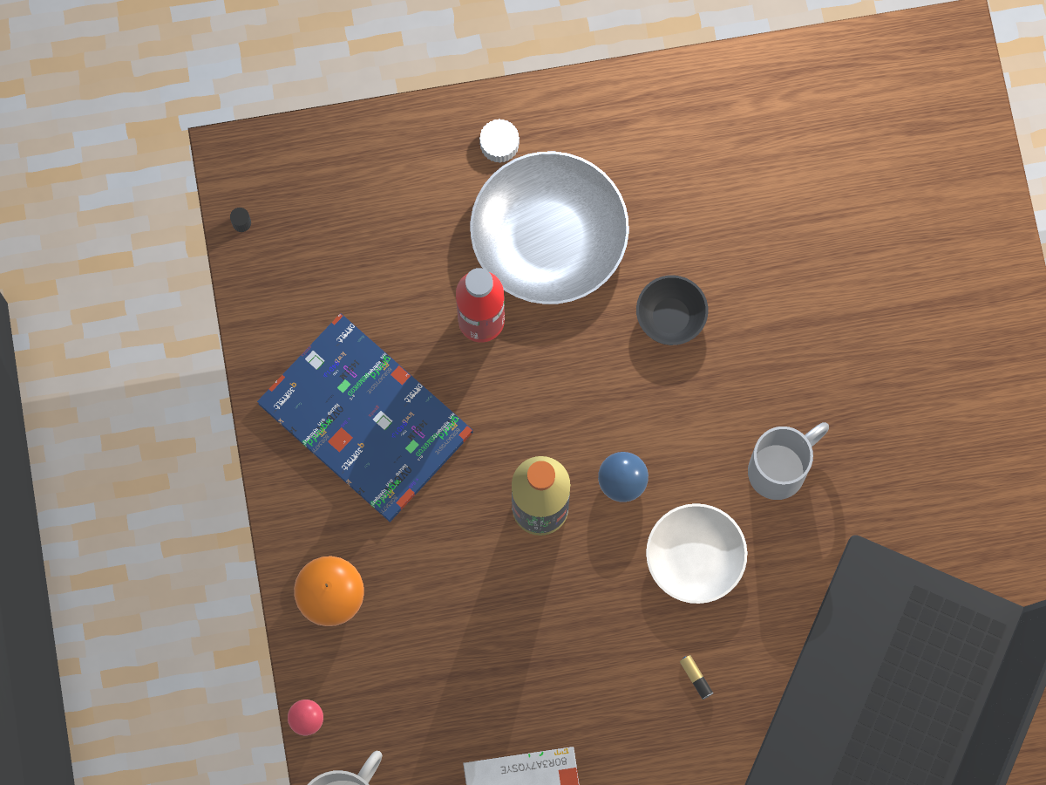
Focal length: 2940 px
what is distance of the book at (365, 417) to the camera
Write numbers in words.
Three hundred thirty-five centimetres.
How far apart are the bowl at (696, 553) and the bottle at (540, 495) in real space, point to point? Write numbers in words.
Twenty-four centimetres.
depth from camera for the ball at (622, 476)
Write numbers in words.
Three hundred twenty-nine centimetres.
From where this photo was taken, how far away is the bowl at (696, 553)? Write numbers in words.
Three hundred thirty-three centimetres.
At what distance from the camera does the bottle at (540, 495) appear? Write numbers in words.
Three hundred eighteen centimetres.
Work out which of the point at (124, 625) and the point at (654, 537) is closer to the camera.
The point at (654, 537).
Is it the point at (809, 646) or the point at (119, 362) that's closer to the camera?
The point at (809, 646).
